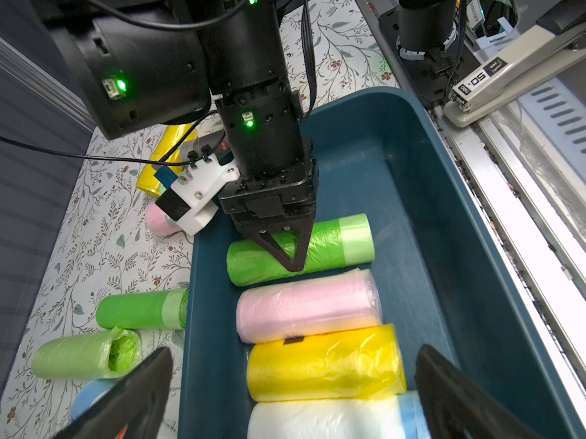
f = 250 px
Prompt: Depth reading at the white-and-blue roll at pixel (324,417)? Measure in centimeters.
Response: 18.0 cm

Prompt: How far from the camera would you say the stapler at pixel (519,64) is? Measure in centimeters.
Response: 23.1 cm

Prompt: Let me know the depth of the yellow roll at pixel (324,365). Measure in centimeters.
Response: 19.0 cm

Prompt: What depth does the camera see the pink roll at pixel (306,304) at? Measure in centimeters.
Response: 20.9 cm

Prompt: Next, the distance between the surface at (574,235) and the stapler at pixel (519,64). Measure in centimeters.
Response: 15.2 cm

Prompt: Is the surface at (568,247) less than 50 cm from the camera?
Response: yes

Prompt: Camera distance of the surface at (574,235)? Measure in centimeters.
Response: 20.4 cm

